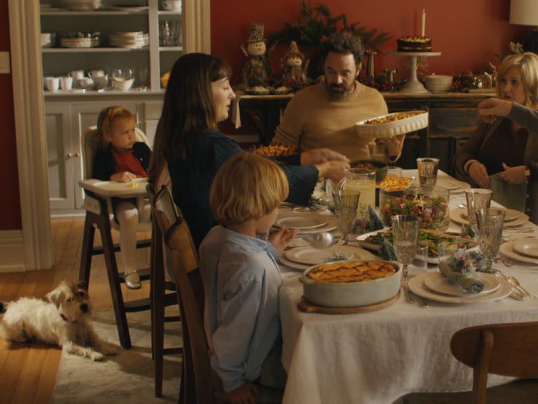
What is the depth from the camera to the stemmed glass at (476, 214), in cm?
245.5
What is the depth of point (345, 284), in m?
1.948
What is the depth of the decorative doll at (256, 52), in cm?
510.2
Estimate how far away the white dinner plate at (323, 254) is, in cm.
234.4
